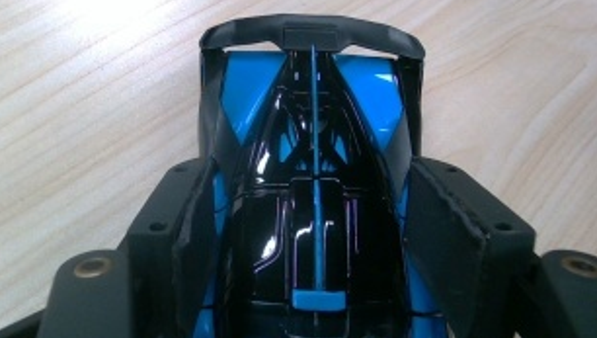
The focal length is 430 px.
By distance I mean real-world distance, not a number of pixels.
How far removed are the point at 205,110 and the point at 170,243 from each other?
48 mm

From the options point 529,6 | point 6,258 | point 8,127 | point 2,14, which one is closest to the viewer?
point 6,258

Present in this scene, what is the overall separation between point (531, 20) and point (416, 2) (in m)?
0.052

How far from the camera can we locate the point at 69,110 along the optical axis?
0.148 m

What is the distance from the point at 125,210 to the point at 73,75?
0.207 ft

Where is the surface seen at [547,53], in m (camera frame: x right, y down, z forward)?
(0.105, -0.049, 0.185)

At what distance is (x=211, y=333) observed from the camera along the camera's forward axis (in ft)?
0.264

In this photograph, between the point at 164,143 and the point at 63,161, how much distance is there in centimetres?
3.4

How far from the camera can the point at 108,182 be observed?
13.6cm

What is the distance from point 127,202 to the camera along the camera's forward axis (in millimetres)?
134

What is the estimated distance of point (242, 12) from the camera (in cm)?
18.1

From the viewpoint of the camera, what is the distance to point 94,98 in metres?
0.152

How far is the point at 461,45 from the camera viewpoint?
7.19 inches

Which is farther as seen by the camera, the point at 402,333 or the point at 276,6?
the point at 276,6

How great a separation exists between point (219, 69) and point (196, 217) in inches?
1.94

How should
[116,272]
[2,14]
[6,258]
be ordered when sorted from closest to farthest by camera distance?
[116,272], [6,258], [2,14]

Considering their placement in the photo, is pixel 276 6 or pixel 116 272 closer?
pixel 116 272

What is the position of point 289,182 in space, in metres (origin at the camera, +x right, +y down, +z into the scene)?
(-0.002, 0.003, 0.090)

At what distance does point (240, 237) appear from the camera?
0.285ft

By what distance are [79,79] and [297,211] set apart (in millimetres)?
117

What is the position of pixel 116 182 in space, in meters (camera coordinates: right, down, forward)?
(-0.060, 0.005, 0.136)

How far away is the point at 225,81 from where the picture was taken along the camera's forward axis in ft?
0.360

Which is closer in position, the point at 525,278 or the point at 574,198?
the point at 525,278
